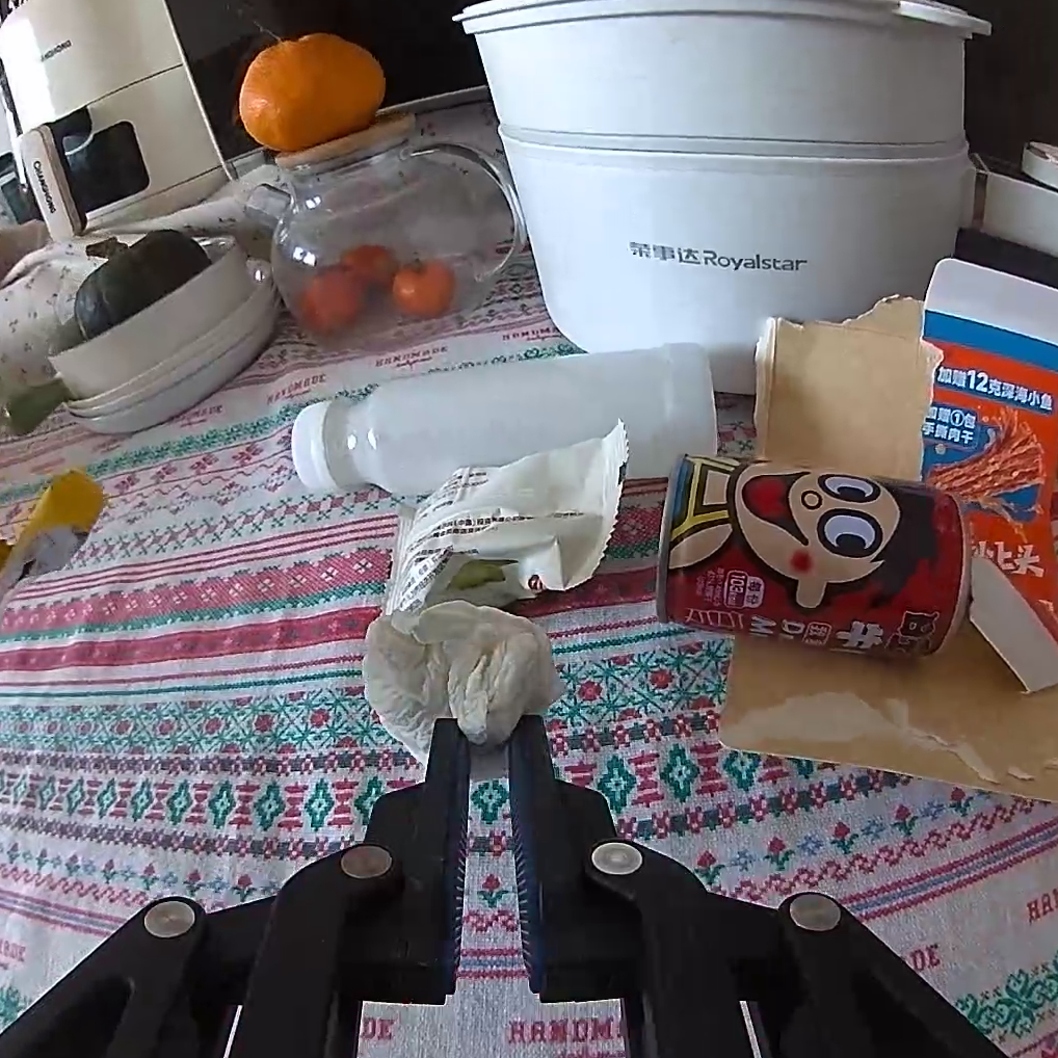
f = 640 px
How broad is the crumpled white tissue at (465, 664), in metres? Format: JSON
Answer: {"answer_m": 0.04}
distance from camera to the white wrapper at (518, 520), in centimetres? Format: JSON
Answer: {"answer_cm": 19}
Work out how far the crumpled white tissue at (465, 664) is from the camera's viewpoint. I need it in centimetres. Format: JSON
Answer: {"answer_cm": 12}
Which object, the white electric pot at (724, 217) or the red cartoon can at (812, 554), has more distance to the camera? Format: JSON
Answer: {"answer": "white electric pot"}
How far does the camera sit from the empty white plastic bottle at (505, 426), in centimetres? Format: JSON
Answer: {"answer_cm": 22}
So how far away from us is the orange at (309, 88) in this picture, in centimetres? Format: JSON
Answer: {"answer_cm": 25}
